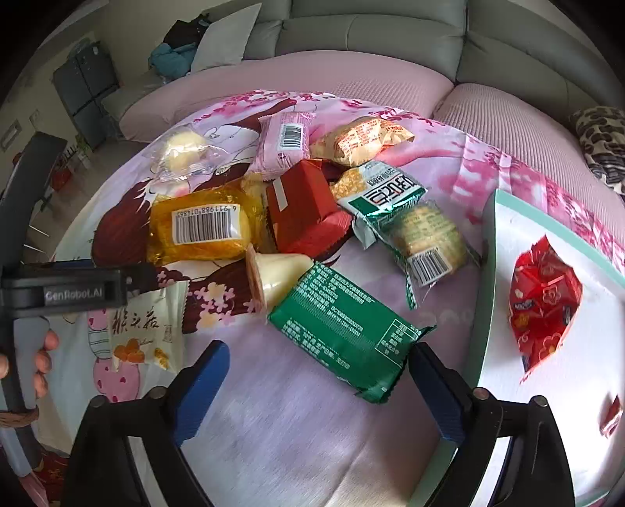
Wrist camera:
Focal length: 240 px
Input: What depth does the camera see the orange wrapper at? Tell me briefly.
Output: Somewhere near 139 millimetres.
Input: What depth does the camera see the red pack at? Tell me briefly.
Output: Somewhere near 144 millimetres.
Input: What depth does the camera see the printed cloth cover at? Tell me briefly.
Output: Somewhere near 112 millimetres.
Input: What depth does the camera see the green packet at? Tell me briefly.
Output: Somewhere near 113 millimetres.
Input: How much is the width of the green packet? Tell me briefly.
Output: Somewhere near 42 millimetres.
Input: Tell me how far it is between the green packet at [343, 327] and the orange wrapper at [199, 227]. Tell me briefly.
Output: I get 108 millimetres.
